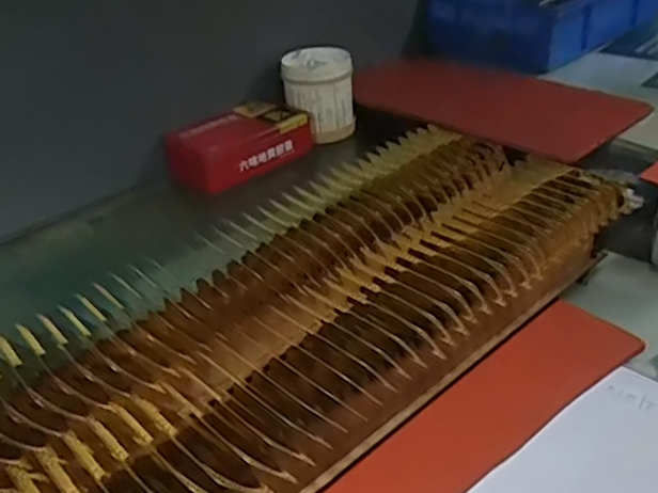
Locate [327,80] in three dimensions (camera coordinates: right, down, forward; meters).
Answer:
(-0.002, -0.217, 0.848)

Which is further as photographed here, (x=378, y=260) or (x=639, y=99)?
(x=639, y=99)

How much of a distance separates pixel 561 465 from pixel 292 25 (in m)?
1.009

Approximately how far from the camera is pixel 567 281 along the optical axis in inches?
21.69

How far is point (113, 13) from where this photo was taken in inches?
30.22

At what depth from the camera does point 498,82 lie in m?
1.052

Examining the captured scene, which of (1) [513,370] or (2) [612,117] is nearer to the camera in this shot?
(1) [513,370]

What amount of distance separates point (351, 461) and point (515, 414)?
183mm

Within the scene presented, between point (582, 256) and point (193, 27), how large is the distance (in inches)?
20.03

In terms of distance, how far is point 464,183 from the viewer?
57.1cm

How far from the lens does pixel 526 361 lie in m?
0.524

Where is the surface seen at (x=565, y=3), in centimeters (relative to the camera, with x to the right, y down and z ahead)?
(34.9, -35.8, 95.6)

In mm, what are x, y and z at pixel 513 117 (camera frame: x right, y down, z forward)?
(311, -217, 1095)

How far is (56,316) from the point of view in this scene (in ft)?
1.815

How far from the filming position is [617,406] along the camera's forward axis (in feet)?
1.488

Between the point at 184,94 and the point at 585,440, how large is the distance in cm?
60.7

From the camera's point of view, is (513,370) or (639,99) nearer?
(513,370)

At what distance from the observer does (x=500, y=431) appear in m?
0.524

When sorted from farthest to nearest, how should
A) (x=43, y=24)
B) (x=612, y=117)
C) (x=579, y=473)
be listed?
(x=612, y=117) > (x=43, y=24) > (x=579, y=473)

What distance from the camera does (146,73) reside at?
80.1 cm

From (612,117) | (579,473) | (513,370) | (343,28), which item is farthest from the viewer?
(343,28)

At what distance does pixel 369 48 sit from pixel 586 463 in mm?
942

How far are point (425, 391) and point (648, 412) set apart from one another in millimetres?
154
